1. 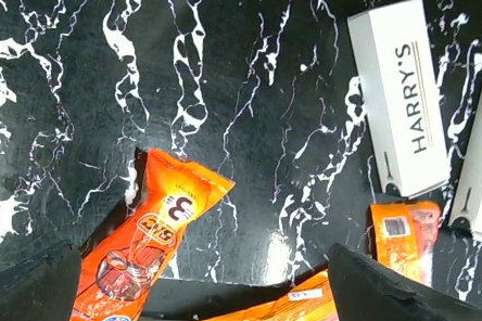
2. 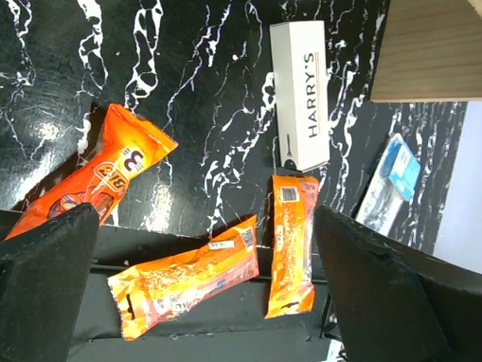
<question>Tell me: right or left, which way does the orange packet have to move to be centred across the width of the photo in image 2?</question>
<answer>right</answer>
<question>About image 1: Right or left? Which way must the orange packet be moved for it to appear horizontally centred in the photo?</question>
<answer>right</answer>
